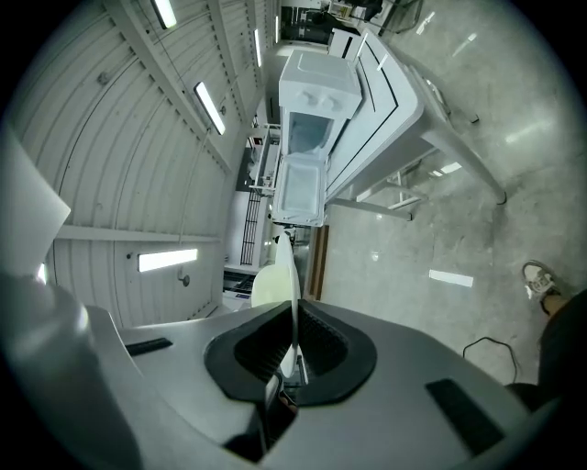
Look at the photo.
Question: Point (181, 211) — depth in m? Answer in JSON.
Answer: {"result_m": 2.11}

Question: Verify: point (395, 134) has smaller depth from the camera than point (378, 214). Answer in JSON.
Answer: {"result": true}

Question: What's the distance to point (382, 312) from the camera position in m? Answer in JSON.
Answer: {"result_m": 1.12}

Question: Guess how far point (318, 154) is from the lens. Measure in m. Answer in JSON.
Answer: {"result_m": 0.70}

Question: Find which of point (381, 259) and point (210, 293) lies farther from the camera. Answer in JSON.
Answer: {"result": "point (210, 293)"}

Question: I'm wondering how far point (395, 134) is from point (181, 211). Measure in m. Answer in JSON.
Answer: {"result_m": 3.00}

